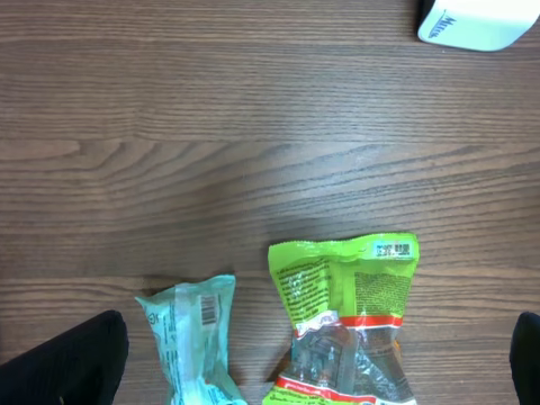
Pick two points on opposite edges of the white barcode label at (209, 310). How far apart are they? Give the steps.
Real span ≈ 2.4 cm
Edges: (209, 296), (209, 325)
Span in the image = 325 - 296 = 29 px
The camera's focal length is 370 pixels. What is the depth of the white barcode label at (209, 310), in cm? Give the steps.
Distance from the camera = focal length × real span / span in the image = 370 × 2.4 / 29 = 30.6 cm
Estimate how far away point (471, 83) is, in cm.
35.3
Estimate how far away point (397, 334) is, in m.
0.359
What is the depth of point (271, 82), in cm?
33.7
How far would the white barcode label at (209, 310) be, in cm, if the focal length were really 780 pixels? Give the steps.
Distance from the camera = focal length × real span / span in the image = 780 × 2.4 / 29 = 64.6 cm
